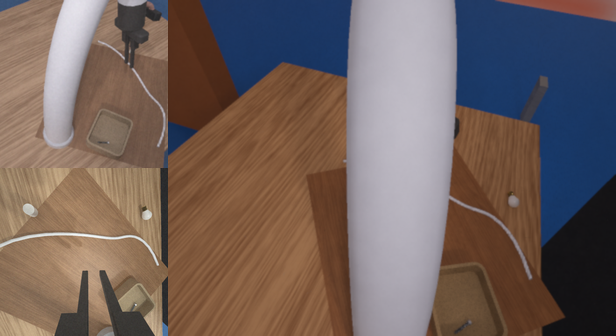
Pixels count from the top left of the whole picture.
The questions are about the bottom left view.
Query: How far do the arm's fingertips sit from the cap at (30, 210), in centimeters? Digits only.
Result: 16.6
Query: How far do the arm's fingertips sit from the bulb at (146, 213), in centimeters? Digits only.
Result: 21.5
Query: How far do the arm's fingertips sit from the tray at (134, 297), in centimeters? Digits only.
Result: 23.7
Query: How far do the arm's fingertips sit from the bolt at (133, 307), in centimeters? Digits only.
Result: 25.1
